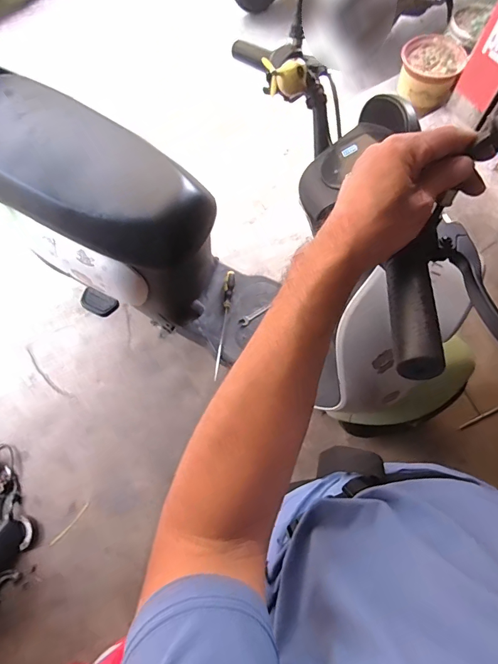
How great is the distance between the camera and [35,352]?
1516mm

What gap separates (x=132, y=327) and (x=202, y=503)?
4.569ft

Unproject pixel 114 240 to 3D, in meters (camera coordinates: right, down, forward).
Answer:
(-0.281, -0.190, 0.827)

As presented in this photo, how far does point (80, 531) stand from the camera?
1.298 meters

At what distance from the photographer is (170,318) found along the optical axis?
1169 millimetres

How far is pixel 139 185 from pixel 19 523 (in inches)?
45.95

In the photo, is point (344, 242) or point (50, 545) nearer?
point (344, 242)

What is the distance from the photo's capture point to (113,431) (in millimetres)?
1322

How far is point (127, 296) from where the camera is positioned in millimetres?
1036

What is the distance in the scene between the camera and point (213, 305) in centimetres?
122.8

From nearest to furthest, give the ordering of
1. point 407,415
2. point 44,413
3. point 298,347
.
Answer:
point 298,347 → point 407,415 → point 44,413

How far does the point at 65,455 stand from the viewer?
141.7 cm

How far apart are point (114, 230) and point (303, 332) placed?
2.163 ft

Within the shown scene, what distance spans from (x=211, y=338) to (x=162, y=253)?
1.347ft

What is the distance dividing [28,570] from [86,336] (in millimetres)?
803

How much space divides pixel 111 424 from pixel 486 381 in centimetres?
141.4

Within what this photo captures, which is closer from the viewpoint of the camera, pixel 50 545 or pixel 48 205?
pixel 48 205

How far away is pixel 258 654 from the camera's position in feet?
0.650

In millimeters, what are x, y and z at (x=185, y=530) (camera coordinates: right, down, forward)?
(-40, 124, 244)

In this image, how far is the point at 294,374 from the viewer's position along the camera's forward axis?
28.0 cm

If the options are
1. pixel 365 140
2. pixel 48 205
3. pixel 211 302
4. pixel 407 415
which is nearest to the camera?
pixel 365 140

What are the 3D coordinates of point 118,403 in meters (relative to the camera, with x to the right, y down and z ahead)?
(-0.468, 0.255, 1.409)
